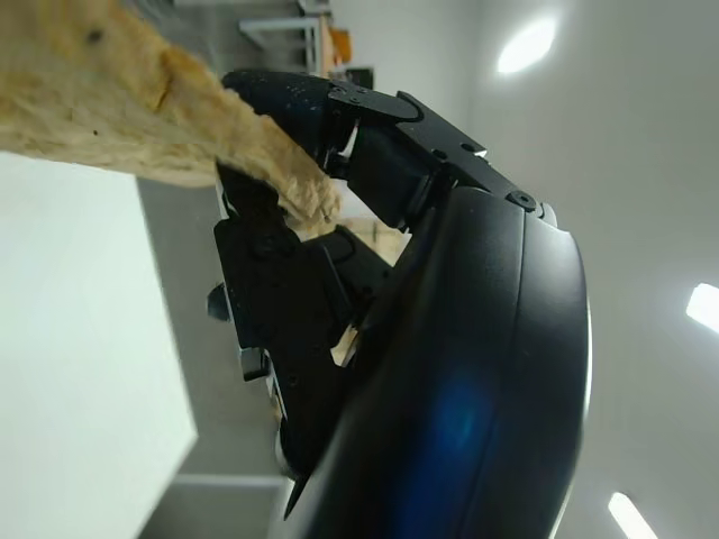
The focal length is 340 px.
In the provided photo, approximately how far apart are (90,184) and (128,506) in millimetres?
494

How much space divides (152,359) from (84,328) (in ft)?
0.543

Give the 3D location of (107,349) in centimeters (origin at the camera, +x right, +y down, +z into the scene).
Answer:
(-35.2, 12.2, 48.7)

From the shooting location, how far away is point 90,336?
1.495 feet

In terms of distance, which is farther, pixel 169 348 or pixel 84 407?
pixel 169 348

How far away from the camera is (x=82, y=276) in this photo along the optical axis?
1.452 feet

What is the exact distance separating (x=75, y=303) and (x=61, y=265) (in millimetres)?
54

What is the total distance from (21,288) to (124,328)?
7.10 inches

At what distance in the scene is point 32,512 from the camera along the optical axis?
14.07 inches

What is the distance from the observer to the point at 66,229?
418 mm

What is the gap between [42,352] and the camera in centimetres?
38.2

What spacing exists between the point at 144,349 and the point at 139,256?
158 mm

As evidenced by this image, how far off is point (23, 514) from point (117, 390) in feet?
0.593

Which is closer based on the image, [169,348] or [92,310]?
[92,310]

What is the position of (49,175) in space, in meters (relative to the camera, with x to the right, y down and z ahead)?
(-0.354, -0.106, 0.393)

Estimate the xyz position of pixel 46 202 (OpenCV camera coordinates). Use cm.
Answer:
(-35.5, -7.3, 39.0)

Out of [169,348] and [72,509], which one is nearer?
[72,509]

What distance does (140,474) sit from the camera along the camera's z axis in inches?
21.96

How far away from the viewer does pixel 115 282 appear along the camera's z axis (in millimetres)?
503

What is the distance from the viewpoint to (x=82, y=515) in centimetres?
42.9

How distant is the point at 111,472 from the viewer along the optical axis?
48.8cm
